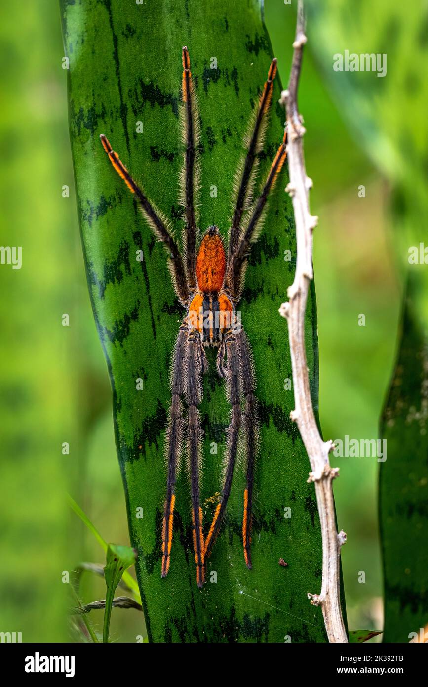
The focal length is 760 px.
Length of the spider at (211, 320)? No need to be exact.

4 inches

